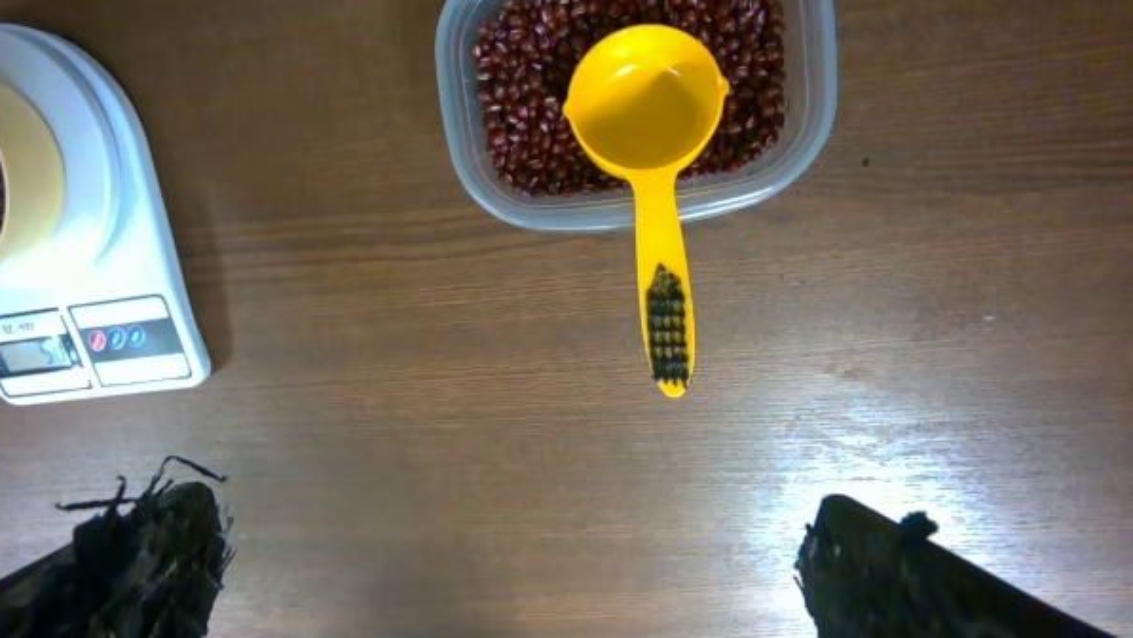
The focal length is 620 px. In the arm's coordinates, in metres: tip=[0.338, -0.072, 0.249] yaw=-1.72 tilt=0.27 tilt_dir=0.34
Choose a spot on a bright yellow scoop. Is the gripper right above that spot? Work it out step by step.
Bright yellow scoop: at (650, 95)
Going straight down, the gripper lands at: (582, 273)
Offset right in the image ≈ 0.029 m
Offset up in the image ≈ 0.088 m
Image right, in the arm's axes = (cos(yaw), sin(yaw)) = (cos(-1.72), sin(-1.72)) = (-0.149, -0.989)
Image up, in the arm's axes = (-sin(yaw), cos(yaw)) = (0.989, -0.149)
Move = offset right · image right + offset up · image up = 0.029 · (-0.149, -0.989) + 0.088 · (0.989, -0.149) = (0.083, -0.042) m
Target = tip + move = (0.338, -0.072) + (0.083, -0.042) = (0.421, -0.114) m
Distance to move = √(0.083² + (-0.042)²) = 0.093 m
Lined up (within 0.02 m)? 0.093 ≥ 0.02, so no
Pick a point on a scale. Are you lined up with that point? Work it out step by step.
Scale: at (118, 240)
Going straight down, the gripper lands at: (582, 273)
Offset right in the image ≈ -0.269 m
Offset up in the image ≈ 0.016 m
Image right, in the arm's axes = (cos(yaw), sin(yaw)) = (cos(-1.72), sin(-1.72)) = (-0.149, -0.989)
Image up, in the arm's axes = (-sin(yaw), cos(yaw)) = (0.989, -0.149)
Move = offset right · image right + offset up · image up = -0.269 · (-0.149, -0.989) + 0.016 · (0.989, -0.149) = (0.056, 0.264) m
Target = tip + move = (0.338, -0.072) + (0.056, 0.264) = (0.394, 0.192) m
Distance to move = √(0.056² + 0.264²) = 0.270 m
Lined up (within 0.02 m)? 0.270 ≥ 0.02, so no
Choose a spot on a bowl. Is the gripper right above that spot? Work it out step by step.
Bowl: at (23, 194)
Going straight down, the gripper lands at: (582, 273)
Offset right in the image ≈ -0.274 m
Offset up in the image ≈ 0.043 m
Image right, in the arm's axes = (cos(yaw), sin(yaw)) = (cos(-1.72), sin(-1.72)) = (-0.149, -0.989)
Image up, in the arm's axes = (-sin(yaw), cos(yaw)) = (0.989, -0.149)
Move = offset right · image right + offset up · image up = -0.274 · (-0.149, -0.989) + 0.043 · (0.989, -0.149) = (0.083, 0.265) m
Target = tip + move = (0.338, -0.072) + (0.083, 0.265) = (0.421, 0.193) m
Distance to move = √(0.083² + 0.265²) = 0.278 m
Lined up (within 0.02 m)? 0.278 ≥ 0.02, so no
